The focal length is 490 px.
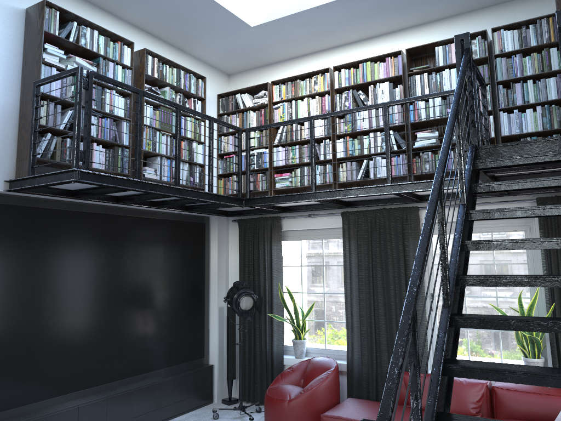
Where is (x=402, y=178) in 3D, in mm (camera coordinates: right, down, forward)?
(1367, -141, 5442)

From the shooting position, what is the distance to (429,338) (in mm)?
5372

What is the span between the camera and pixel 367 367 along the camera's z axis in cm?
547

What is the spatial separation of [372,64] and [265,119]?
1551 mm

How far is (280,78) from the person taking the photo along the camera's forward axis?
6674 millimetres

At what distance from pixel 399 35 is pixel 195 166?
2934 millimetres

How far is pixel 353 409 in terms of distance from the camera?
472cm

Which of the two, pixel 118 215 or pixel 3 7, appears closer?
pixel 3 7

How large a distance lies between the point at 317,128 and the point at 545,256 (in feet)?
9.33

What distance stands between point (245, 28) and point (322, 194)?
7.33ft

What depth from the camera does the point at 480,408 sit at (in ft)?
14.6

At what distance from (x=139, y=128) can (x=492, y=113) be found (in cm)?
346

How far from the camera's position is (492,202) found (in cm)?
501

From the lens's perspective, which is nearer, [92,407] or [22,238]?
[22,238]

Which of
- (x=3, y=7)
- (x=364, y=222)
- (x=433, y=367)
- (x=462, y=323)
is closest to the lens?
(x=433, y=367)

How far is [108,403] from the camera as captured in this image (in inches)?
194

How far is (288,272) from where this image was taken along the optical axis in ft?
21.1

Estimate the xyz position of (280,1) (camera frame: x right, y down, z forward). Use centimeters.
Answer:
(0, -215, 552)

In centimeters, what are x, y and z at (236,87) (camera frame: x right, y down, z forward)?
(-64, -150, 706)

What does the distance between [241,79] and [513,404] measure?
17.0 ft

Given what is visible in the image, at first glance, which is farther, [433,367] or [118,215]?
[118,215]

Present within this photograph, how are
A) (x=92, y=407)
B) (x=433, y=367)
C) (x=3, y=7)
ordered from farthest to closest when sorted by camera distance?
1. (x=92, y=407)
2. (x=3, y=7)
3. (x=433, y=367)

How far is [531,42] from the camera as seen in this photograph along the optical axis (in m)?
4.83
